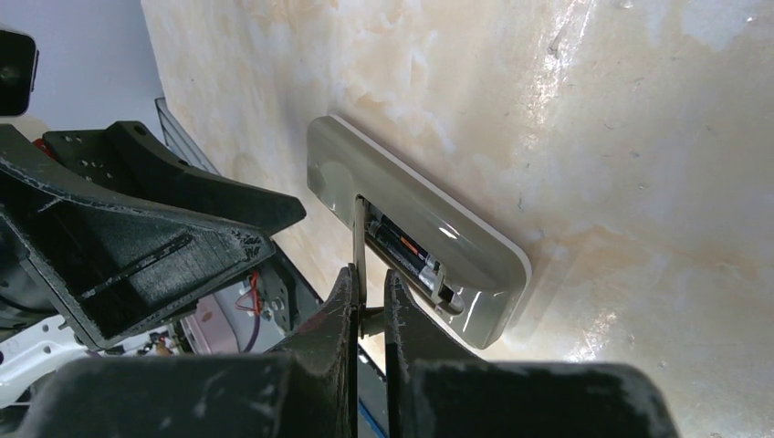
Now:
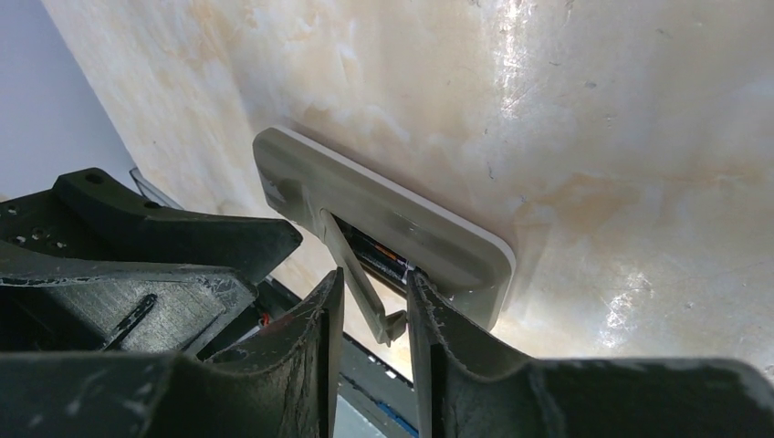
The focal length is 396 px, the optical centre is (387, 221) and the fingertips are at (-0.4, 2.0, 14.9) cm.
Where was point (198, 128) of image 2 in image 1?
[244, 80]
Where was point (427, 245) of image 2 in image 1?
[454, 245]
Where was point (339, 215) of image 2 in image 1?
[374, 203]
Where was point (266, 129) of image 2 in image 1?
[324, 115]
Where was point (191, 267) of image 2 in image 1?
[228, 221]
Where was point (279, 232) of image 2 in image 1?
[292, 205]
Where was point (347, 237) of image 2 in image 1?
[369, 223]
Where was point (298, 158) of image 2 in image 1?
[346, 145]
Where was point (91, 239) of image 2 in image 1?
[128, 178]
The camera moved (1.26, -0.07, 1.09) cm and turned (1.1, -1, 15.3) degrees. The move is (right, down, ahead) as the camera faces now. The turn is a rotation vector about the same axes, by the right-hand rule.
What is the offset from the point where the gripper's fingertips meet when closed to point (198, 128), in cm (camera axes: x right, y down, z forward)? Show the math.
In image 1: (244, 80)
Lens distortion: small
Without the rotation = (244, 80) rotated by (-1.1, 1, -15.3) degrees = (222, 131)
Disparity in x = 222 - 198 = 24 px
Pixels from centre = 222 - 387 = -165 px
Depth = (focal length * move right - pixels from centre * move ahead) / disparity = (396 * 1.26 - (-165) * 1.09) / 24 = (498.96 - (-179.85)) / 24 = 678.81 / 24 = 28.3 cm
Right of the camera = (x - centre x) * depth / focal length = (198 - 387) * 28.3 / 396 = -13.5 cm
Down from the camera = (y - centre y) * depth / focal length = (128 - 221) * 28.3 / 396 = -6.6 cm
From the fingertips = (right, down, depth) - fingertips = (-13.5, -6.6, 28.3) - (-0.4, 2.0, 14.9) = (-13.1, -8.6, 13.4) cm
Is that point where the fingertips would close? no
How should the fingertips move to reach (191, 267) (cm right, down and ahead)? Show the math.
In image 1: (228, 221)
Lens distortion: small
Without the rotation = (228, 221) rotated by (-1.1, 1, -15.3) degrees = (242, 269)
Disparity in x = 242 - 191 = 51 px
Pixels from centre = 242 - 387 = -145 px
Depth = (focal length * move right - pixels from centre * move ahead) / disparity = (396 * 1.26 - (-145) * 1.09) / 51 = (498.96 - (-158.05)) / 51 = 657.01 / 51 = 12.9 cm
Right of the camera = (x - centre x) * depth / focal length = (191 - 387) * 12.9 / 396 = -6.4 cm
Down from the camera = (y - centre y) * depth / focal length = (267 - 221) * 12.9 / 396 = 1.5 cm
From the fingertips = (right, down, depth) - fingertips = (-6.4, 1.5, 12.9) - (-0.4, 2.0, 14.9) = (-6.0, -0.5, -2.0) cm
Is that point where the fingertips would close? no
